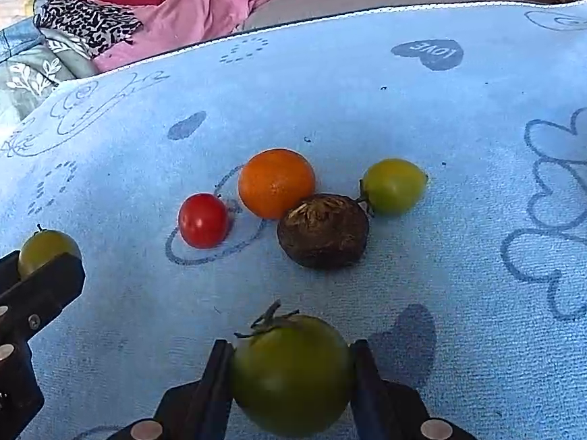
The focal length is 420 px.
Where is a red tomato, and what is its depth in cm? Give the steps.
Pixel: (204, 216)
Edge pixels: (204, 193), (204, 248)
Apparent size = 248 − 193 = 55 px
Actual size ≈ 2.8 cm
Distance from the camera = focal length × actual size ÷ apparent size = 420 × 2.8 ÷ 55 = 21.4 cm
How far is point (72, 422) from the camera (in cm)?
16.5
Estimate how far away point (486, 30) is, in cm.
32.5
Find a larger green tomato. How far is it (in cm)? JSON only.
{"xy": [290, 372], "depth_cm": 10.1}
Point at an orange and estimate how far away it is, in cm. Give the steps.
Pixel: (278, 177)
Edge pixels: (243, 204), (305, 158)
Apparent size = √((305 − 243)² + (204 − 158)²) = 77 px
Actual size ≈ 3.9 cm
Distance from the camera = focal length × actual size ÷ apparent size = 420 × 3.9 ÷ 77 = 21.3 cm
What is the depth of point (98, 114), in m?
0.389
